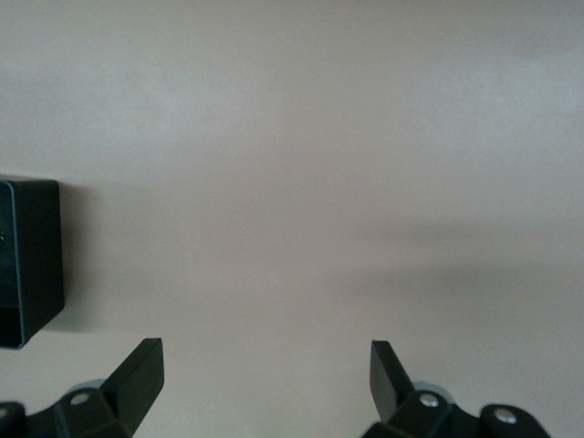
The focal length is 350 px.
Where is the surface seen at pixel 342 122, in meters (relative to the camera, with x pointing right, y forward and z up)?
(0.071, 0.520, 0.144)

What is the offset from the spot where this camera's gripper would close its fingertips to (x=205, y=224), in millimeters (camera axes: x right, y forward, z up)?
(-128, 389, 54)

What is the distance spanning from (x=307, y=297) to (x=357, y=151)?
0.796 ft

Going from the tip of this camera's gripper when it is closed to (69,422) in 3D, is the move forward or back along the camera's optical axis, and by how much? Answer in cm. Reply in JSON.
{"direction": "back", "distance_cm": 6.7}

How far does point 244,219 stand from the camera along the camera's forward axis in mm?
551

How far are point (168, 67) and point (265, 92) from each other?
145 mm

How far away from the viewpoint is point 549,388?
0.590m

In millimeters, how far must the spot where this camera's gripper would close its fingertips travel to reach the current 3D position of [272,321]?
431

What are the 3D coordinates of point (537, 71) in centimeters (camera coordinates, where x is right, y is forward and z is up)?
(34.8, 50.1, 21.3)

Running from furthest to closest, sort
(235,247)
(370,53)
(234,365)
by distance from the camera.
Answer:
1. (234,365)
2. (235,247)
3. (370,53)

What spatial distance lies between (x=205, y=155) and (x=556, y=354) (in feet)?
2.139

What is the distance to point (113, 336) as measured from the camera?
0.592 m

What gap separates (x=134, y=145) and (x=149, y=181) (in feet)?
0.187

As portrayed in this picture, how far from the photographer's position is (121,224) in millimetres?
557

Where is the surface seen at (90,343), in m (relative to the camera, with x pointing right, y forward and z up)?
(-0.347, 0.596, -0.210)

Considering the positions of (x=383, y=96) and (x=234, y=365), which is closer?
(x=383, y=96)

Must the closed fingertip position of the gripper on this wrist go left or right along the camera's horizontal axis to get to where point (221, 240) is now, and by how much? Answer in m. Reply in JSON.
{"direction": "left", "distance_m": 0.104}

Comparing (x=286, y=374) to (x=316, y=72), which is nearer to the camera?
(x=316, y=72)

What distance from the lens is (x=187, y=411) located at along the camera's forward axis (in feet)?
2.019

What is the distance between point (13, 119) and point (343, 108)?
19.60 inches

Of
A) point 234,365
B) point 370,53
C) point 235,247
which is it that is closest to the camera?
point 370,53

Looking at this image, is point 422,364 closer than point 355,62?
No

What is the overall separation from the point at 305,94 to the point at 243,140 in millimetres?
114

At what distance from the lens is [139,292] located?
577mm

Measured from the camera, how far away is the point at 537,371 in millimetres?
585

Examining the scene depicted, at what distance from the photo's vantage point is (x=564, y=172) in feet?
1.725

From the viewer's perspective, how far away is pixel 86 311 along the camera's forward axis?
0.586m
